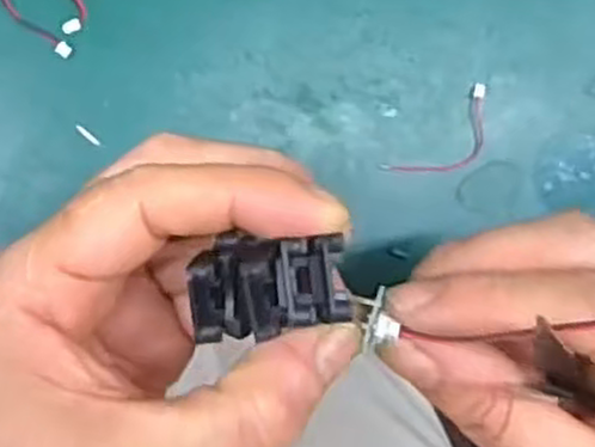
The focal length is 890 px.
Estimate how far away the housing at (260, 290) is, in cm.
20.3
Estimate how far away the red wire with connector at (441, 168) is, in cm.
29.5
